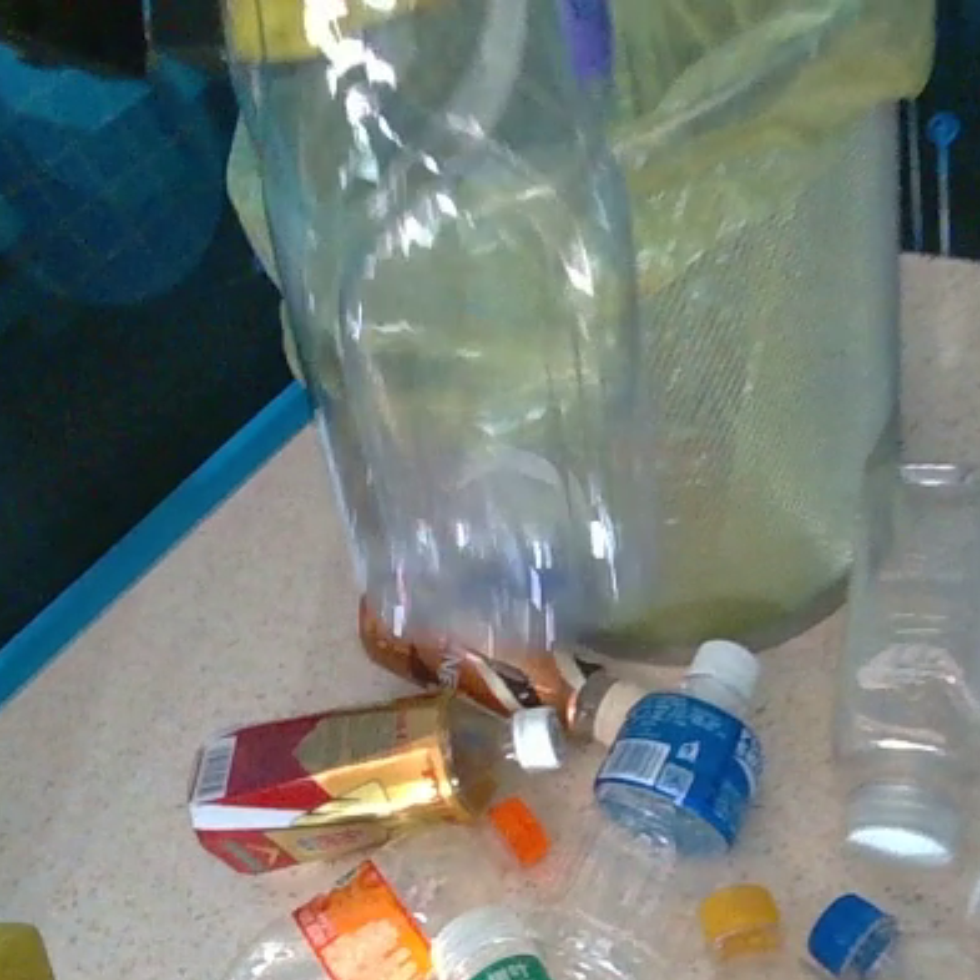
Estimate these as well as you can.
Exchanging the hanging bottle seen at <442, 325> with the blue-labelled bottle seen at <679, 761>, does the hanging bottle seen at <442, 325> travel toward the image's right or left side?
Right

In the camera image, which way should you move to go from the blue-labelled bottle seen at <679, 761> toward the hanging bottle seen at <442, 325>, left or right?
Left

